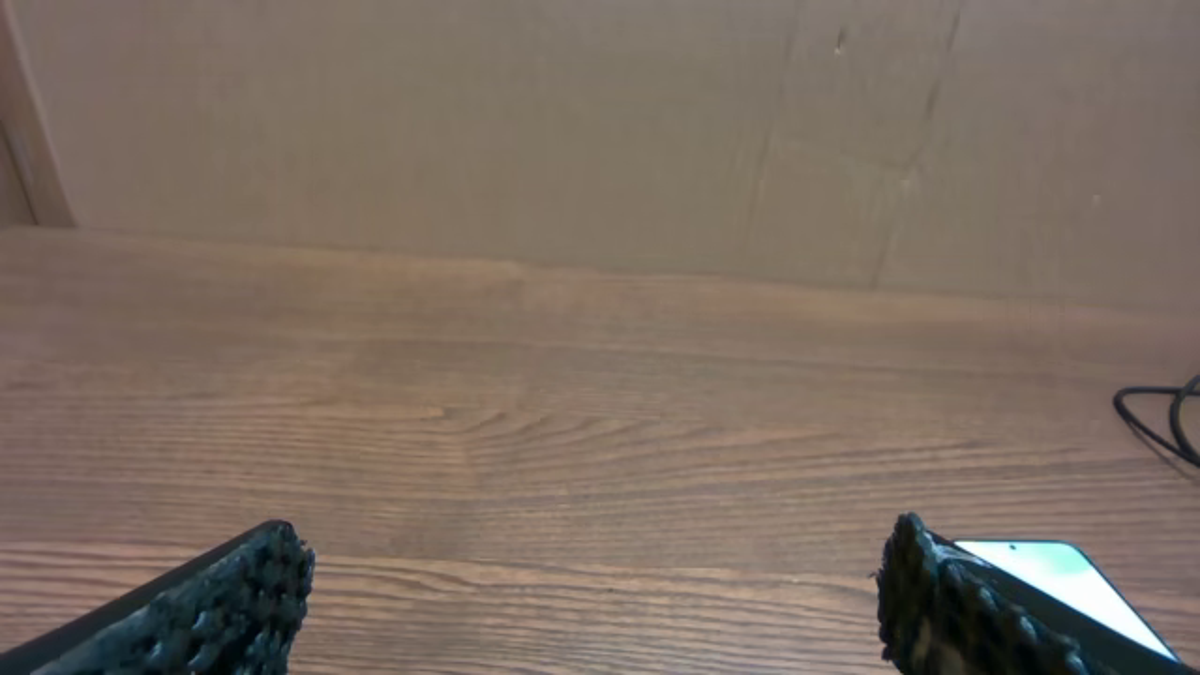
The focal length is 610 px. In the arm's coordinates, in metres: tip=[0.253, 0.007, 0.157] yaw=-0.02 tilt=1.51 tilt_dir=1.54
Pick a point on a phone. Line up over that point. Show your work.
Phone: pixel (1052, 565)
Spot straight below the gripper: below the image
Gap right in the image ≈ 0.253 m
Gap up in the image ≈ 0.148 m
Image right, in the arm's axes = (cos(yaw), sin(yaw)) = (cos(-0.02), sin(-0.02)) = (1.000, -0.020)
Image up, in the arm's axes = (-sin(yaw), cos(yaw)) = (0.020, 1.000)
Move = gap right × image right + gap up × image up = 0.253 × (1.000, -0.020) + 0.148 × (0.020, 1.000) = (0.256, 0.143) m
New position = tip + move = (0.253, 0.007) + (0.256, 0.143) = (0.509, 0.150) m
Distance to move = √(0.256² + 0.143²) = 0.293 m
Lined up to begin with (within 0.02 m)? 0.293 ≥ 0.02, so no
